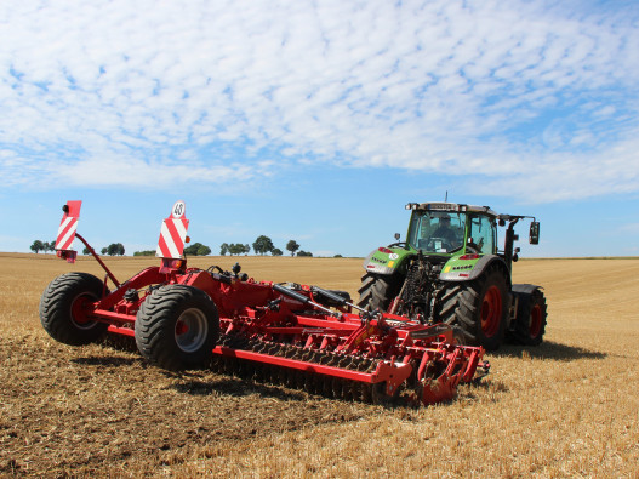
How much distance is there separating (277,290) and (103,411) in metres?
2.87

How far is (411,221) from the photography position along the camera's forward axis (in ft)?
32.2

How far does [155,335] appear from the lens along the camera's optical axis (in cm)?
472

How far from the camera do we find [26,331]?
7.47m

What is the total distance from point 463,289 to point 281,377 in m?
3.68

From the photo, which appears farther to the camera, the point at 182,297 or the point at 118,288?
the point at 118,288

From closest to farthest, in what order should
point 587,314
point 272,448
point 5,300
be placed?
point 272,448
point 5,300
point 587,314

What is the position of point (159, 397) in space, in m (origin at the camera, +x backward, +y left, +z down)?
(-4.79, 1.35, 1.33)

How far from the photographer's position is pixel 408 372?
16.8 feet

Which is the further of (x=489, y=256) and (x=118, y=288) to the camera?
(x=489, y=256)

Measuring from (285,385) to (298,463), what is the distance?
2035 millimetres

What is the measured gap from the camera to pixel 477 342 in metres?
8.12

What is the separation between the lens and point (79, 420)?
4.02m

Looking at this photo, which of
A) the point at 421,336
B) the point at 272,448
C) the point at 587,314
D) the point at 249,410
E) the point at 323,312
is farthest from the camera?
the point at 587,314

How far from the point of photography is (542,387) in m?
6.08

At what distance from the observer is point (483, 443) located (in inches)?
160

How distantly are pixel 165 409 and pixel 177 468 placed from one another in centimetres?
121

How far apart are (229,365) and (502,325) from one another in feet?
15.8

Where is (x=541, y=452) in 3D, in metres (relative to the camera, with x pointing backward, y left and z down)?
(-3.86, -1.47, 1.41)

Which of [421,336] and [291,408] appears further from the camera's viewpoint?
[421,336]

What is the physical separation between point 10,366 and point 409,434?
3893mm

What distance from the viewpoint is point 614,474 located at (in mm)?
3587

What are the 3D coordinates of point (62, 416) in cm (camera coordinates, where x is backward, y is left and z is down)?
(-408, 186, 128)
